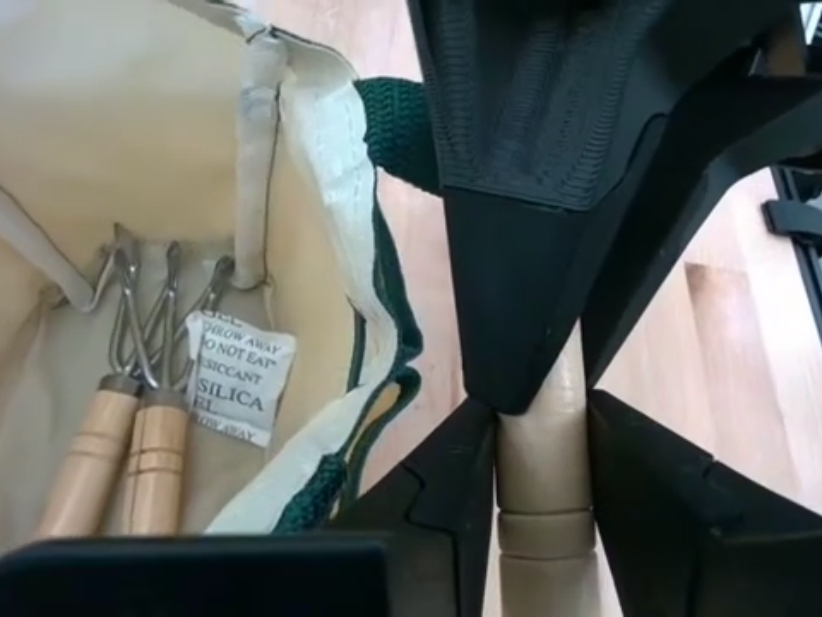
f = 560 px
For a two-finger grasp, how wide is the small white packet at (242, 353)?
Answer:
~3.6 cm.
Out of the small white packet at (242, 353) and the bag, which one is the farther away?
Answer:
The small white packet.
